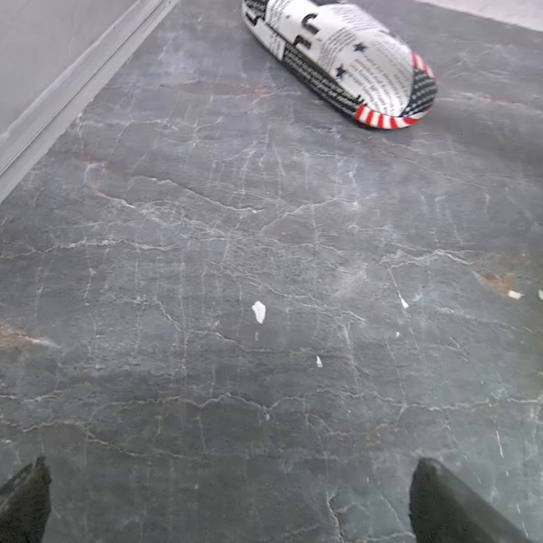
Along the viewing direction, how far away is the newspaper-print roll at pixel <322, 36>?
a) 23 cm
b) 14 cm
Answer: a
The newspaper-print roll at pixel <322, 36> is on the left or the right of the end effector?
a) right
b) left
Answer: a
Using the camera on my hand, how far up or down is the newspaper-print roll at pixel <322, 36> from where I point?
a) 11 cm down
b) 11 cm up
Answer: b
